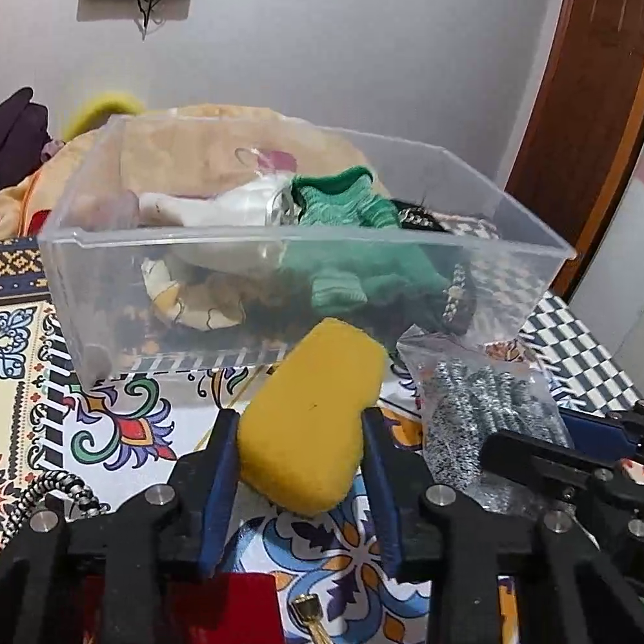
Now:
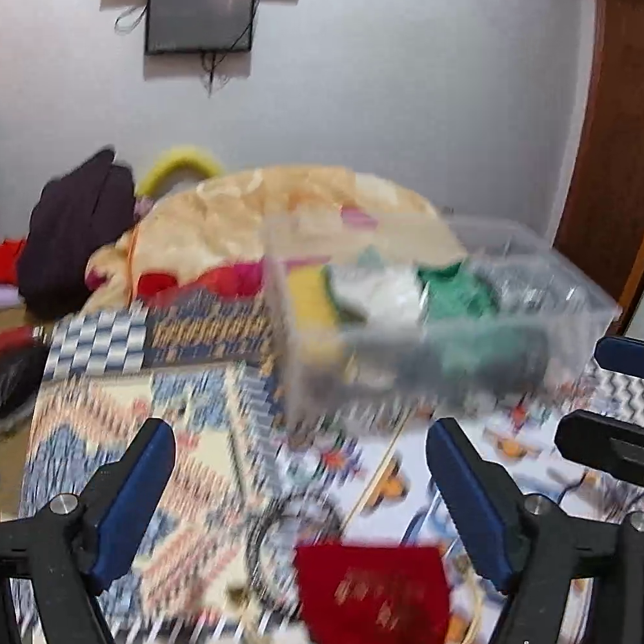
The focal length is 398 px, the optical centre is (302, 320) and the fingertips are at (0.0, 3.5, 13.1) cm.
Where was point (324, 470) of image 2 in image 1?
[119, 443]
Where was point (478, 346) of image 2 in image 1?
[370, 273]
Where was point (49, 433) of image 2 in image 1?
out of view
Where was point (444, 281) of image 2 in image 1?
[333, 194]
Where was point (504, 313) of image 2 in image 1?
[414, 230]
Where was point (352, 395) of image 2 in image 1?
[175, 342]
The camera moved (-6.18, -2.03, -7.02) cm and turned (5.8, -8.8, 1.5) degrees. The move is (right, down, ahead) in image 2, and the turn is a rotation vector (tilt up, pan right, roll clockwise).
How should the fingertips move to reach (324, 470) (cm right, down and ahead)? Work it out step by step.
In image 1: (119, 443)
Lens distortion: too large to triangulate
Estimated depth ≈ 21.5 cm
Right of the camera ≈ 1.2 cm
Down from the camera ≈ 8.6 cm
From the fingertips = (right, down, depth) − fingertips = (1.2, 8.6, 21.5) − (0.0, 3.5, 13.1) = (1.2, 5.1, 8.4) cm
Between the fingers? no
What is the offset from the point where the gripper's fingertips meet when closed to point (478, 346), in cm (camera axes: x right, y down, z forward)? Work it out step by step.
In image 1: (370, 273)
Lens distortion: too large to triangulate
Estimated depth ≈ 22.1 cm
Right of the camera ≈ 10.5 cm
Down from the camera ≈ 1.6 cm
From the fingertips = (right, down, depth) − fingertips = (10.5, 1.6, 22.1) − (0.0, 3.5, 13.1) = (10.5, -1.9, 9.0) cm
Between the fingers? no
